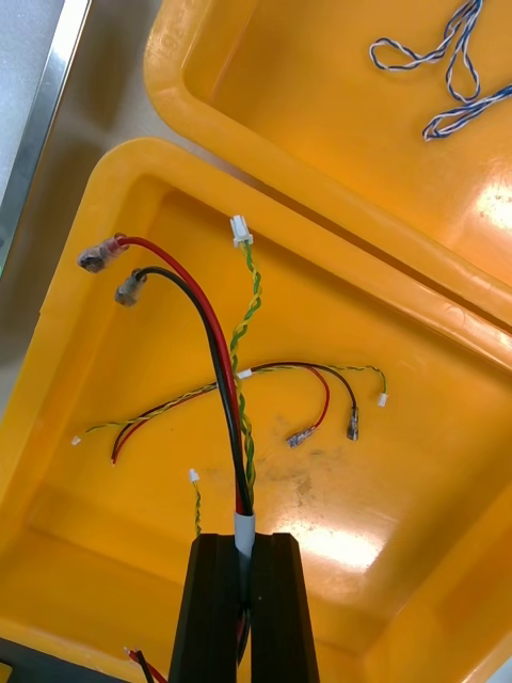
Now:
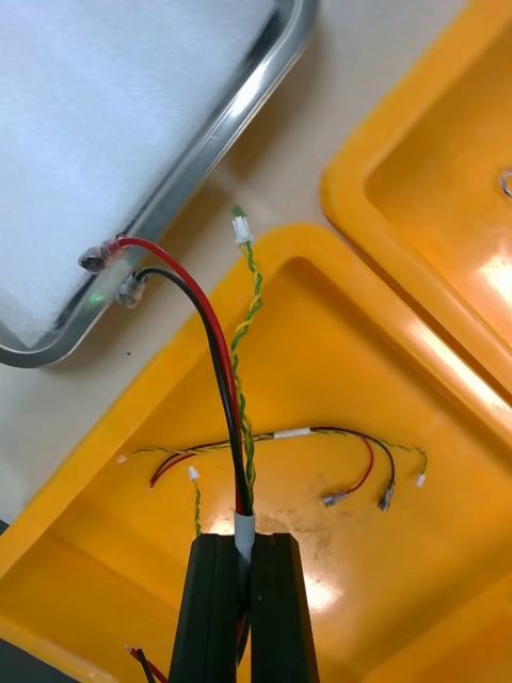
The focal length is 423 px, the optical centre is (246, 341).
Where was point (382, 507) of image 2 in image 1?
[351, 437]
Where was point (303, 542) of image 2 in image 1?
[283, 491]
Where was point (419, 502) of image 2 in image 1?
[391, 424]
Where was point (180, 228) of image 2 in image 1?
[63, 193]
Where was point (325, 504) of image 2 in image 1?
[291, 445]
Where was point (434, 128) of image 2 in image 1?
[284, 17]
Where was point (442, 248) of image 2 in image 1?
[331, 144]
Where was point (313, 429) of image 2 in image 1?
[254, 369]
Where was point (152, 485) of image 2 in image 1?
[114, 461]
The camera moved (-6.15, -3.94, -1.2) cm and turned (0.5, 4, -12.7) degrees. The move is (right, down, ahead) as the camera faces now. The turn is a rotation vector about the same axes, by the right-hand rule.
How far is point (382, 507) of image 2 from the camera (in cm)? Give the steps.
Match in image 1: (351, 437)
Lens distortion: small
With the camera's turn undone = (351, 437) rotated by (-0.5, -4, 12.7) degrees = (297, 457)
Shift in x = 297 - 382 = -85 px
Pixels from centre = 297 - 246 = 51 px
Depth = (focal length · move right - pixels from centre · move ahead) / shift = (423 · (-6.15) - 51 · (-1.2)) / (-85) = (-2601.45 - (-61.2)) / (-85) = -2540.25 / (-85) = 29.9 cm
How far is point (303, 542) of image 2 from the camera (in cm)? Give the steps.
Match in image 1: (283, 491)
Lens distortion: small
With the camera's turn undone = (283, 491) rotated by (-0.5, -4, 12.7) degrees = (219, 496)
Shift in x = 219 - 303 = -84 px
Pixels from centre = 219 - 246 = -27 px
Depth = (focal length · move right - pixels from centre · move ahead) / shift = (423 · (-6.15) - (-27) · (-1.2)) / (-84) = (-2601.45 - 32.4) / (-84) = -2633.85 / (-84) = 31.4 cm
